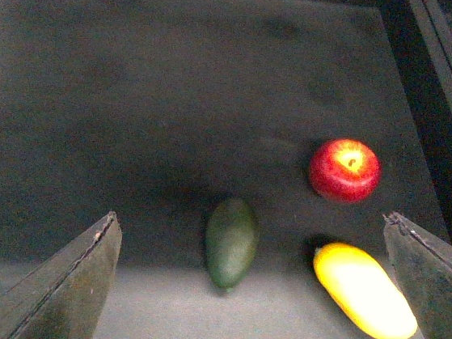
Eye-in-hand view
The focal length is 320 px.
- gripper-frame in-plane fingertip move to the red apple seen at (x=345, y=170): 132 mm right and 132 mm down.
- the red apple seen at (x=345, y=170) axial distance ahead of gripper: 225 mm.
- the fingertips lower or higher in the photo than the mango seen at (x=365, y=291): Higher.
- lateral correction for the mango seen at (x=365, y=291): 135 mm right.
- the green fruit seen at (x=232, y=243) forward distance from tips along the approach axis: 158 mm.
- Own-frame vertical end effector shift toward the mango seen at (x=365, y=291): Down.
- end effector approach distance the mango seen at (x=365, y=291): 128 mm.
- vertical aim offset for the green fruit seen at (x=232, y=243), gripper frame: 175 mm down.
